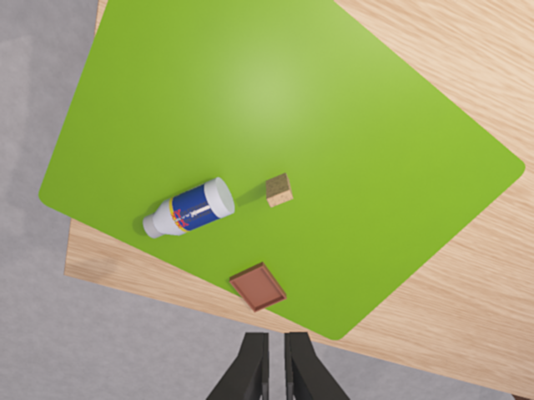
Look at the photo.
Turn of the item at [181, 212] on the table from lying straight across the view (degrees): 24
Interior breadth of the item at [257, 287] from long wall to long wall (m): 0.05
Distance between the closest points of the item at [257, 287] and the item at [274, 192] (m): 0.12
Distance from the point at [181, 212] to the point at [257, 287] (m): 0.18
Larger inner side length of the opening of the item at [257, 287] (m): 0.07
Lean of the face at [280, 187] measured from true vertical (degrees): 0
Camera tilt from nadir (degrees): 27
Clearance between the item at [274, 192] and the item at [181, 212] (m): 0.05
